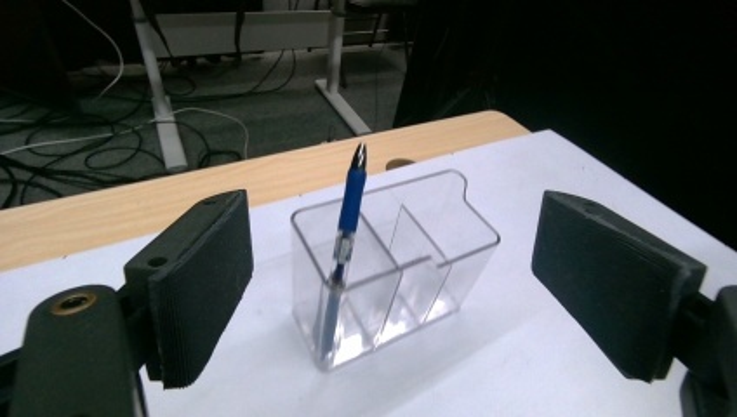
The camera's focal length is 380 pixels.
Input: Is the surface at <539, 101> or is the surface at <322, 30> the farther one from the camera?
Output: The surface at <322, 30>.
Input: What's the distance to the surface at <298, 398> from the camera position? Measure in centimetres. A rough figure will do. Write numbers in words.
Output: Twenty-four centimetres.
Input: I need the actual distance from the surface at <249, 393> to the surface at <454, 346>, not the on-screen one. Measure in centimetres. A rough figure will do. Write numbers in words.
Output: Fifteen centimetres.
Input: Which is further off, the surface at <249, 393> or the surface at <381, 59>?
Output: The surface at <381, 59>.
